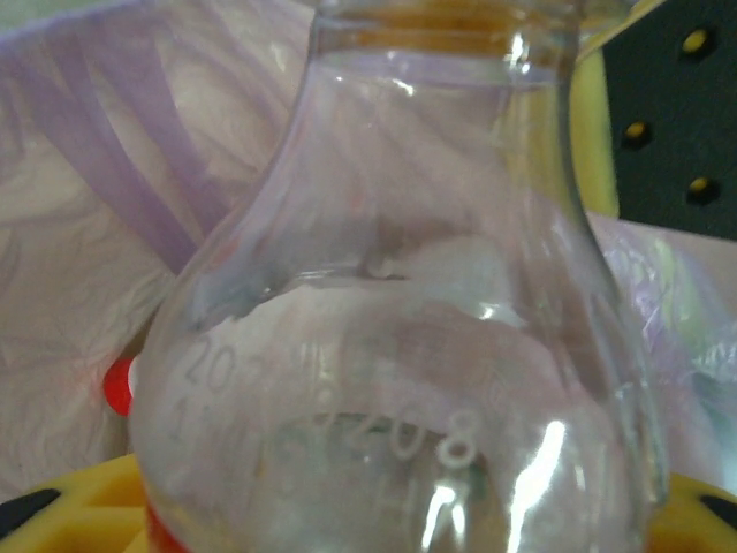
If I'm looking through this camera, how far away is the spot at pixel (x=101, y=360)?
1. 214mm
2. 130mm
1. 214mm
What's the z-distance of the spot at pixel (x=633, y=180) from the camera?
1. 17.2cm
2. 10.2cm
2. 10.2cm
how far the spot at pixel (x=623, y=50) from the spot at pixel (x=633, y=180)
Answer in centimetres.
2.8cm
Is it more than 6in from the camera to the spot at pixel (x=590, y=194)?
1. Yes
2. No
2. No
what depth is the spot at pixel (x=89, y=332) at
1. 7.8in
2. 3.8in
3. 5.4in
1. 7.8in
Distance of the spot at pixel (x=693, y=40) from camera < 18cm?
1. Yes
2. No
1. Yes
